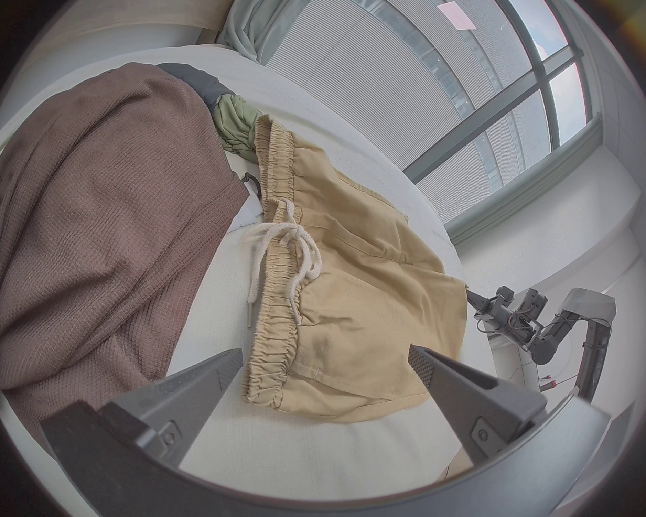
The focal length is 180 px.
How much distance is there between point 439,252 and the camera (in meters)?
0.633

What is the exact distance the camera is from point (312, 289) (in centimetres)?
15.1

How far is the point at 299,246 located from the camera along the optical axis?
16.0 cm

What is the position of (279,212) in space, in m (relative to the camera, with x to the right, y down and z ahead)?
(-0.042, -0.045, 0.166)

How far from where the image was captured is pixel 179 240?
0.326 ft

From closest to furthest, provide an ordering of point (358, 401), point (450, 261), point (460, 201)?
point (358, 401) < point (450, 261) < point (460, 201)

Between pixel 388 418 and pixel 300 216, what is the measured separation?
0.817 ft

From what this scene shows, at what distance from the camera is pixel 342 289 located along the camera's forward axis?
0.603 feet

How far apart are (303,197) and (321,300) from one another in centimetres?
10.8

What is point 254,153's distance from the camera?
21.1 cm

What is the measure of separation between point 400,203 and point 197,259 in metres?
0.610

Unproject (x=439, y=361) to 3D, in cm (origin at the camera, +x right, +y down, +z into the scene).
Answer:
(5.4, 4.7, 6.6)

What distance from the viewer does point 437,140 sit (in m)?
1.094

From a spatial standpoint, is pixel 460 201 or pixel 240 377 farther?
pixel 460 201

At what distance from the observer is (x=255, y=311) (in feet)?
0.449

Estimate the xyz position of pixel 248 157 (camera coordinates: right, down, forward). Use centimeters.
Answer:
(-10.0, -13.7, 21.1)

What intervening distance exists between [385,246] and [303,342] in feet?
0.536

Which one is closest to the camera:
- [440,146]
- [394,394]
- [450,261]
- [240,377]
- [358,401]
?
[240,377]

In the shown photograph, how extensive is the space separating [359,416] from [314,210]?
22.1cm

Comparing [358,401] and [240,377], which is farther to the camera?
[358,401]

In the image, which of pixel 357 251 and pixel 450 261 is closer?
pixel 357 251

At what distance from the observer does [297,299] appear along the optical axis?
135 millimetres

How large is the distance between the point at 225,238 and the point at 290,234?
59mm
